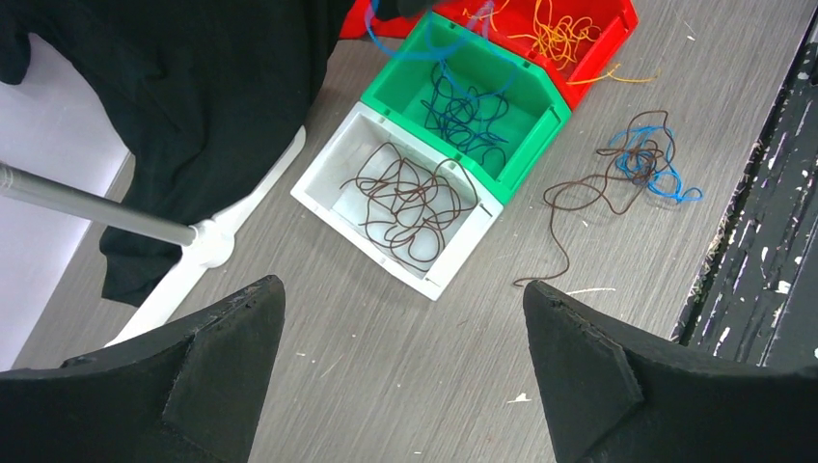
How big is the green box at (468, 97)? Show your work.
Actual size ≈ 18.2 cm
Opposite edges: (400, 47), (543, 152)
Size in the image = √((543 − 400)² + (152 − 47)²) = 177 px
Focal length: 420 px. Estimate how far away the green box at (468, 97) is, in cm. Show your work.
Distance from the camera = focal length × actual size / size in the image = 420 × 18.2 / 177 = 43.2 cm
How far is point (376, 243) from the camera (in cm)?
46.4
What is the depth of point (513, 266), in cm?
44.2
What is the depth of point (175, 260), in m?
0.51
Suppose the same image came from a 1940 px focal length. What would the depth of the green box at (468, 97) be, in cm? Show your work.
Distance from the camera = focal length × actual size / size in the image = 1940 × 18.2 / 177 = 199.5 cm
